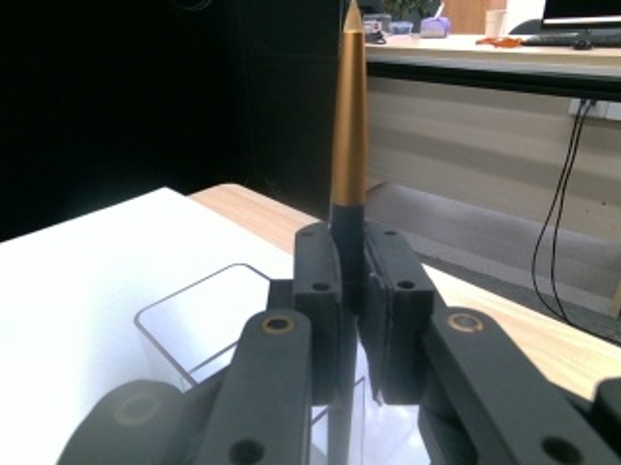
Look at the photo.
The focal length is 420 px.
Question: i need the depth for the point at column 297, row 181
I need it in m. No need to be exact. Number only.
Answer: 1.4

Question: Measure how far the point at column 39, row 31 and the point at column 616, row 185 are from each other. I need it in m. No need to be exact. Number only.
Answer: 1.5

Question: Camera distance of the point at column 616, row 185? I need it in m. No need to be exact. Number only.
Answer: 1.1

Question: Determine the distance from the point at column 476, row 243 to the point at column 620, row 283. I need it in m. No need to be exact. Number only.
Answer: 0.5

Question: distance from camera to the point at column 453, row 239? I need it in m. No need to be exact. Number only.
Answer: 1.7

